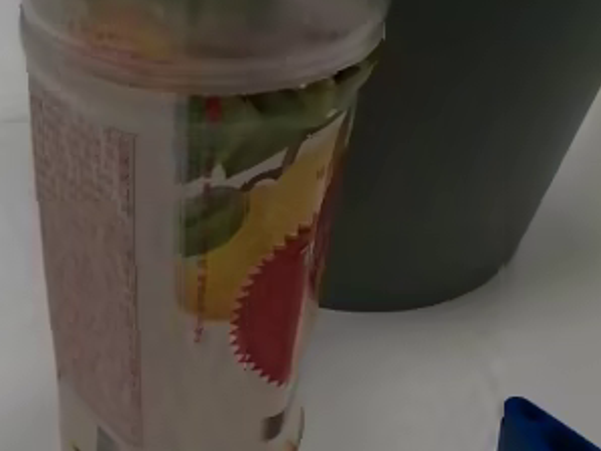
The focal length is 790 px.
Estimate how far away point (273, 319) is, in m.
0.169
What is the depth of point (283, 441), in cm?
20.5
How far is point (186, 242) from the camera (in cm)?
14.8
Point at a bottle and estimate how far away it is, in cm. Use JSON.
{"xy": [204, 3], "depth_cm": 12.3}
